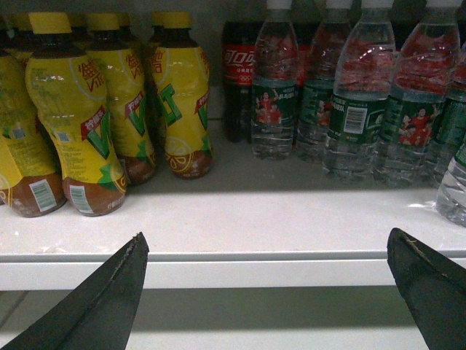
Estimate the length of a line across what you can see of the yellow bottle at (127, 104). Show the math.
Physical span ~ 19.6 cm
Endpoints: (101, 13), (149, 178)
Span in the image = sqrt((149 - 101)**2 + (178 - 13)**2) = 172 px
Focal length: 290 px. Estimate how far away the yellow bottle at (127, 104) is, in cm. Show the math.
Distance = focal length * physical span / span in the image = 290 * 19.6 / 172 = 33.0 cm
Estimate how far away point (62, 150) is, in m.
0.29
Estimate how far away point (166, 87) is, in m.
0.34
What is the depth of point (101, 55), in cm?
30.1
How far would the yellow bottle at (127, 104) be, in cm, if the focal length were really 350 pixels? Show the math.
Distance = focal length * physical span / span in the image = 350 * 19.6 / 172 = 39.9 cm
